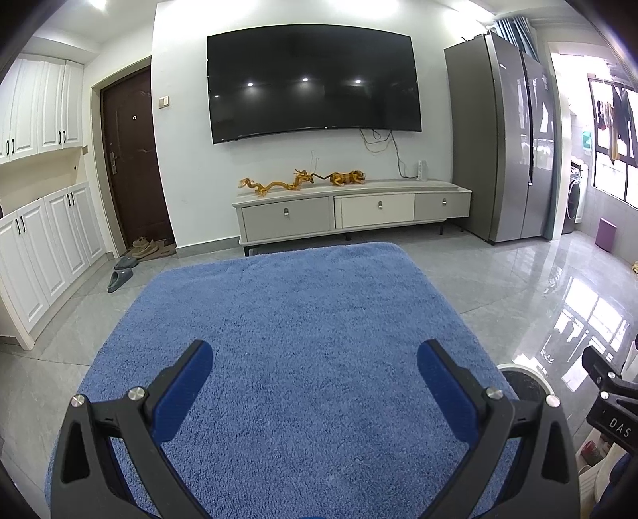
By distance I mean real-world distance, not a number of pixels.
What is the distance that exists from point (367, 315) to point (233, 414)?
22.1 cm

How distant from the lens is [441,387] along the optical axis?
8.0cm

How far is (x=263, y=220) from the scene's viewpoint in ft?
4.89

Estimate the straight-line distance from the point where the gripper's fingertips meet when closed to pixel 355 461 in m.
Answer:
0.14

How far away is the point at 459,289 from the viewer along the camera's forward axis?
3.708 ft

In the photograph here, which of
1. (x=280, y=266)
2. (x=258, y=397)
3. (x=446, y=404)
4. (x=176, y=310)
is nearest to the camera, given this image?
(x=446, y=404)

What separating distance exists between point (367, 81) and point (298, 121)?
0.61 meters

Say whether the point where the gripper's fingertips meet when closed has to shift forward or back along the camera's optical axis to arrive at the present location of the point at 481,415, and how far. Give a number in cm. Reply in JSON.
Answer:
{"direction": "back", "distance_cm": 7.6}

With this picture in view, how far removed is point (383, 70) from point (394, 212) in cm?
111.4

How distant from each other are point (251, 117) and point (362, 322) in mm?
1582

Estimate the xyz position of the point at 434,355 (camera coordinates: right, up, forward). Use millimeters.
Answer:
(50, -36, 91)

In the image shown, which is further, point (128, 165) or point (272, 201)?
point (128, 165)

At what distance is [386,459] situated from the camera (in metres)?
0.16

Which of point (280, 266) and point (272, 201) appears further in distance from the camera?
point (272, 201)

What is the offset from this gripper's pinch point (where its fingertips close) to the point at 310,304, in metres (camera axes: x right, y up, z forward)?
(-0.008, -0.019, 0.244)

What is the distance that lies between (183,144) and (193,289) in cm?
152.5

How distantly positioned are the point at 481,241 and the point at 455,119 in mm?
1079

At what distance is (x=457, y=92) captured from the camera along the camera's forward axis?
1.39 m

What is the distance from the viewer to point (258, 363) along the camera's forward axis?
0.28 m

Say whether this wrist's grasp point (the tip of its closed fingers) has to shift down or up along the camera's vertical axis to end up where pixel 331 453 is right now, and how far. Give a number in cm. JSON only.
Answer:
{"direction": "down", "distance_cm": 12.9}

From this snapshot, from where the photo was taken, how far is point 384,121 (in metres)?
1.52

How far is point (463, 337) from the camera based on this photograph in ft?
0.90

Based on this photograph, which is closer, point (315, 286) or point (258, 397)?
point (258, 397)

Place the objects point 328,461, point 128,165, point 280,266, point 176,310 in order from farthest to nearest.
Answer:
point 128,165 > point 280,266 > point 176,310 > point 328,461

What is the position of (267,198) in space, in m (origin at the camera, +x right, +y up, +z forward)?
(-0.295, 0.436, 1.445)

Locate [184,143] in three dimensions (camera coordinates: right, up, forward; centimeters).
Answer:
(-93.9, 89.7, 141.0)

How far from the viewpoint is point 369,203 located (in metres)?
1.56
